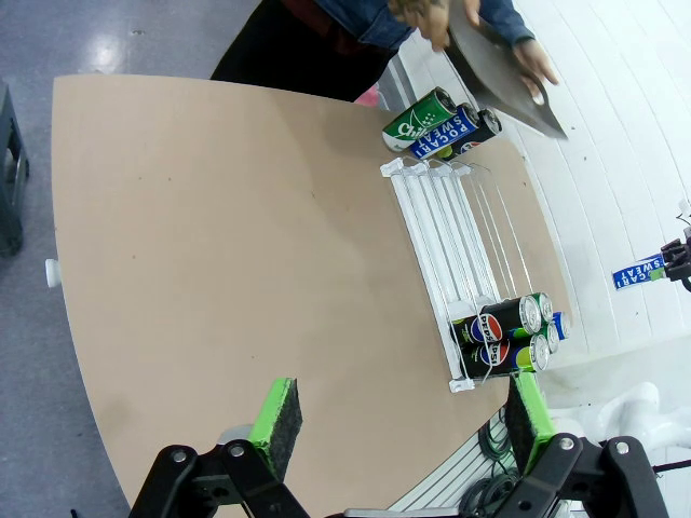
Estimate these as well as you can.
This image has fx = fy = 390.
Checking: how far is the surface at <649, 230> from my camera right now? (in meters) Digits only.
1.457

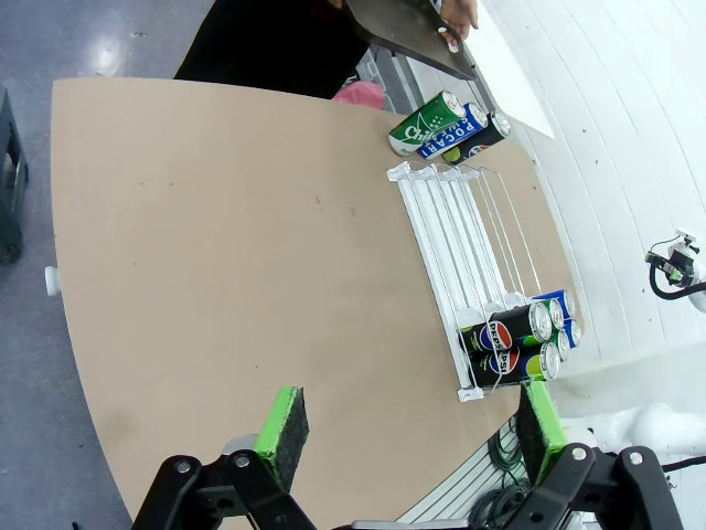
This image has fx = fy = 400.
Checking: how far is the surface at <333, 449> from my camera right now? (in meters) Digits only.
0.420

